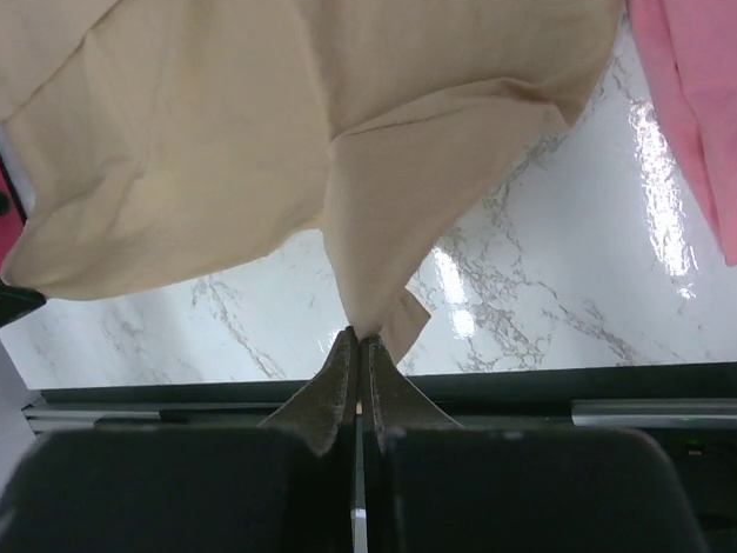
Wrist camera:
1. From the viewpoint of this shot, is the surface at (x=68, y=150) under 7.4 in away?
no
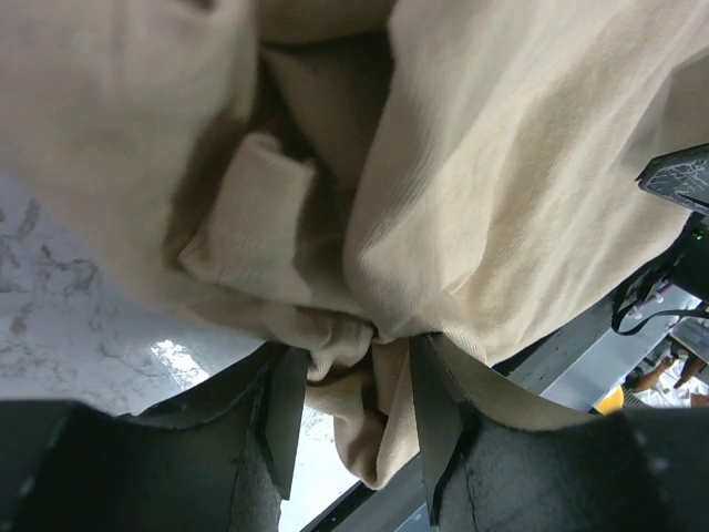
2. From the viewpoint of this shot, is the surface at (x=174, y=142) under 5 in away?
yes
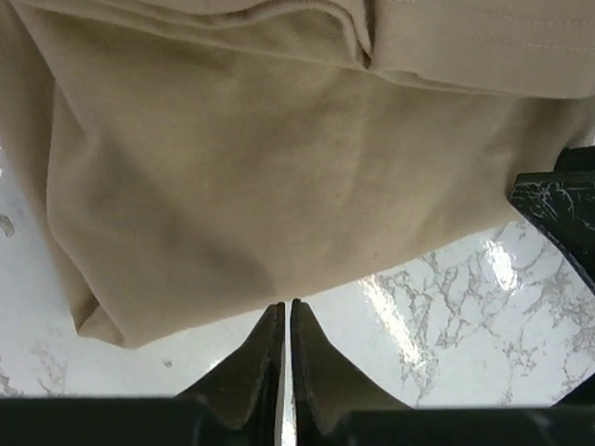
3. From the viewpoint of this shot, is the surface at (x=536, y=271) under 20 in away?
yes
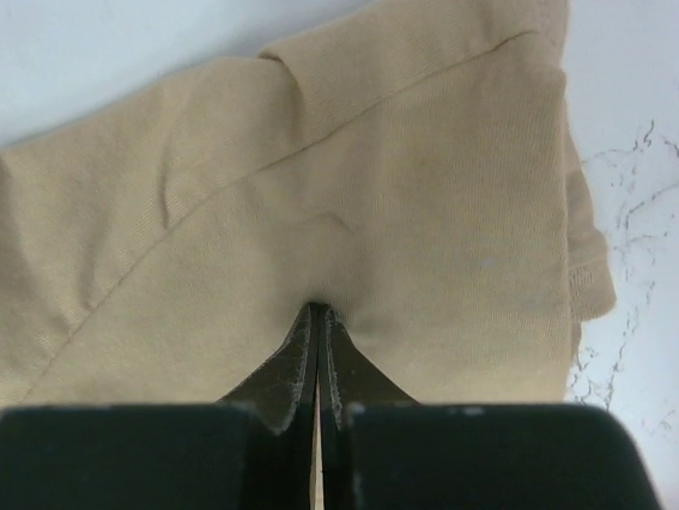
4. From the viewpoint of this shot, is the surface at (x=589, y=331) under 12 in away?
yes
